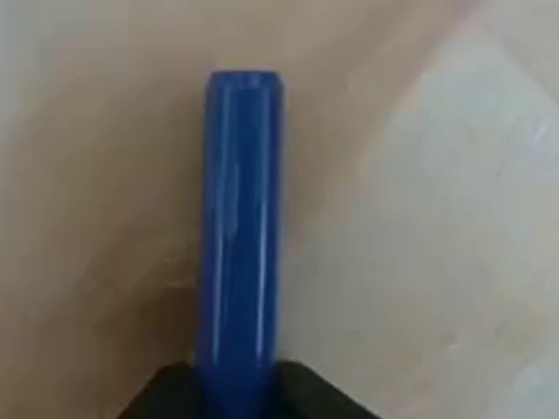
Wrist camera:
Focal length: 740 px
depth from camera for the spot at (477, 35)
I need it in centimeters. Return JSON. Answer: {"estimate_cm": 10.7}
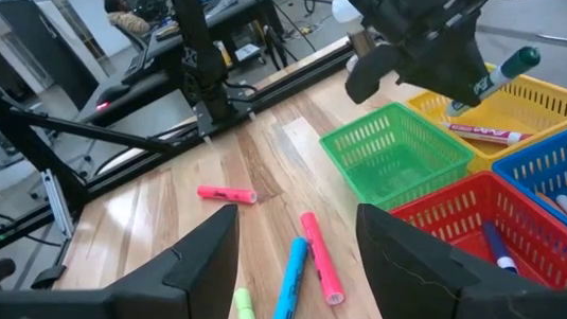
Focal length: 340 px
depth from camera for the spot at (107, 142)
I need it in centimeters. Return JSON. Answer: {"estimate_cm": 68.0}
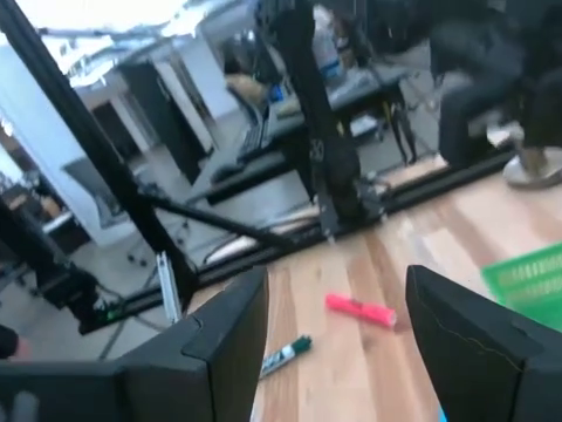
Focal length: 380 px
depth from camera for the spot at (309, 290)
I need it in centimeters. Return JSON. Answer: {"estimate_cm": 61.8}
